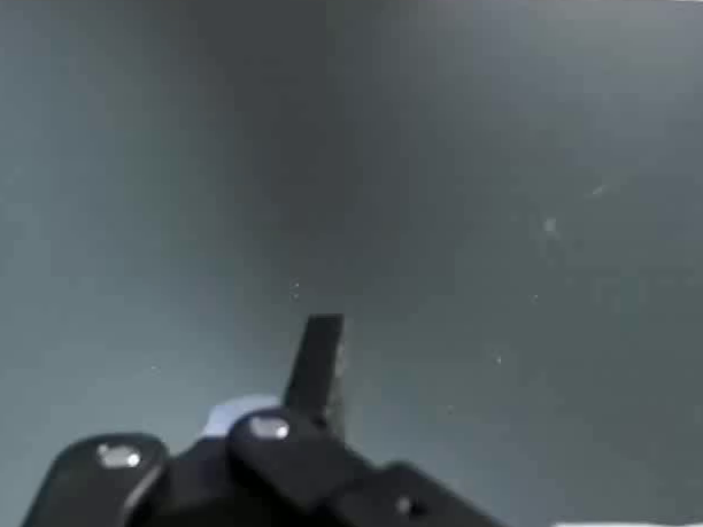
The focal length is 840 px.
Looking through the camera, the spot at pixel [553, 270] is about 42.9 centimetres away.
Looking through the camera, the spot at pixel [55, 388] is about 40.5 centimetres away.
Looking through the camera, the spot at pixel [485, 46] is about 41.8 centimetres away.
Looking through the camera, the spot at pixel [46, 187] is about 40.1 centimetres away.
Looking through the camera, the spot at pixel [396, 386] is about 42.3 centimetres away.
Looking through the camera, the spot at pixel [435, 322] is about 42.3 centimetres away.
